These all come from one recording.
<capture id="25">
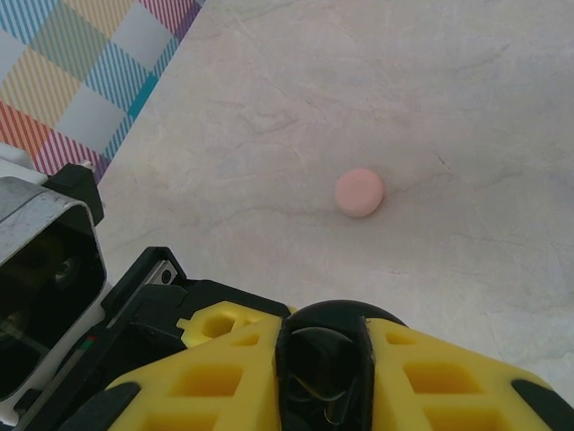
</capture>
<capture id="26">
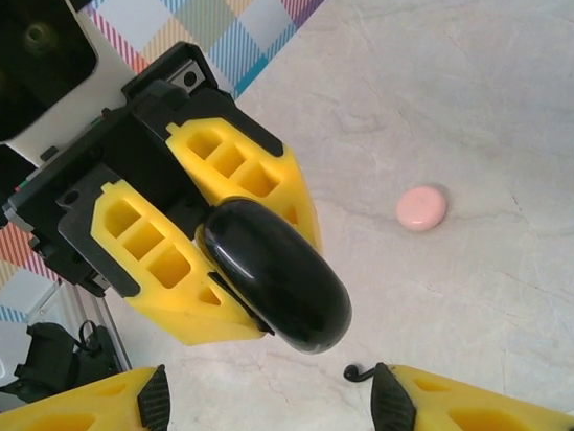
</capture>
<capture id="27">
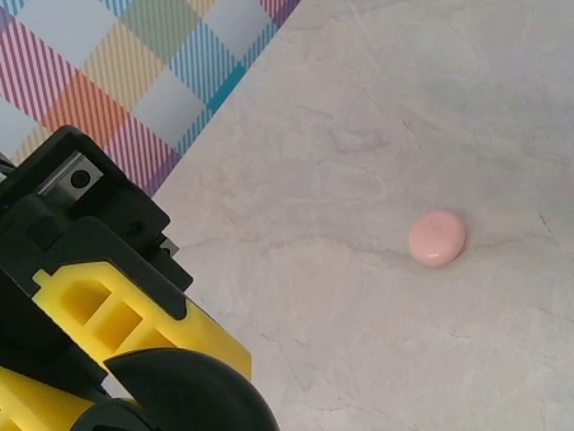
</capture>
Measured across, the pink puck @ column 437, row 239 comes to five centimetres.
